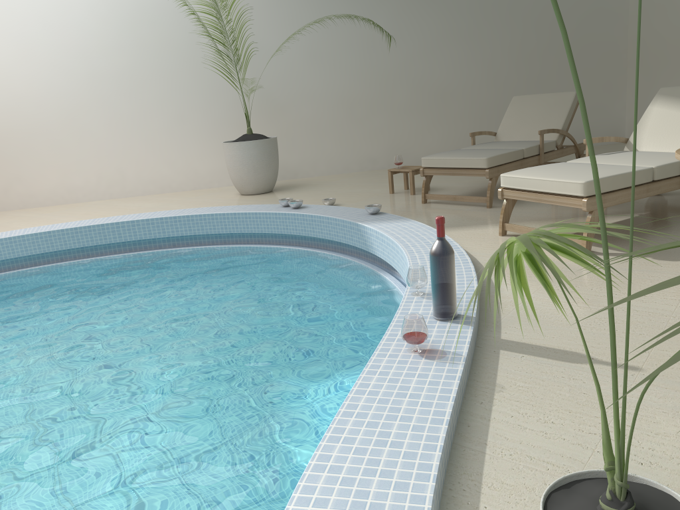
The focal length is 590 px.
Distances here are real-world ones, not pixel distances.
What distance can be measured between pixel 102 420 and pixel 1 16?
6687 millimetres

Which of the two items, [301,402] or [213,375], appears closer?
[301,402]

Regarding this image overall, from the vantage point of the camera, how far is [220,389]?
9.18 feet

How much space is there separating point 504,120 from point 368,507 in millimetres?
5543

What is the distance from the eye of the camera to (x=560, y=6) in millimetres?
8040

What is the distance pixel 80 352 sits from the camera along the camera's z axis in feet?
11.2

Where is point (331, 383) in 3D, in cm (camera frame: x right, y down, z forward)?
(-4, 60, 275)

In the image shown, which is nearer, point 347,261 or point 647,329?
point 647,329

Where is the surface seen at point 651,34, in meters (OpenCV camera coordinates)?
(4.10, -2.91, 7.75)

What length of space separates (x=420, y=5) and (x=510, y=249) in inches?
298

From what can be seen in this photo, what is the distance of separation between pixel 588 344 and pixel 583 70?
7118 mm

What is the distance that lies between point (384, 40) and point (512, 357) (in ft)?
21.3

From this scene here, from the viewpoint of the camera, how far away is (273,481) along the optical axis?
2078 mm

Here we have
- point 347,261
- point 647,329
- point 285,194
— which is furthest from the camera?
point 285,194

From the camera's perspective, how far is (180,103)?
7751 millimetres

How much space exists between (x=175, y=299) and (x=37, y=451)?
1880mm

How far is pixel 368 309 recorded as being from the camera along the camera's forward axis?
12.0 feet

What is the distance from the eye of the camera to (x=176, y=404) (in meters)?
2.70

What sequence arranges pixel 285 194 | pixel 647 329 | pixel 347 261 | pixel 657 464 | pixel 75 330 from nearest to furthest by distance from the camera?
1. pixel 657 464
2. pixel 647 329
3. pixel 75 330
4. pixel 347 261
5. pixel 285 194

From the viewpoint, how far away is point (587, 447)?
1672 millimetres

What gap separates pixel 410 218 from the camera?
4.92 m

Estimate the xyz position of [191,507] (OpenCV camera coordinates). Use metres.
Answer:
(-0.50, 0.85, 1.98)

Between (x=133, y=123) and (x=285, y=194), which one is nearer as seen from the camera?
(x=285, y=194)
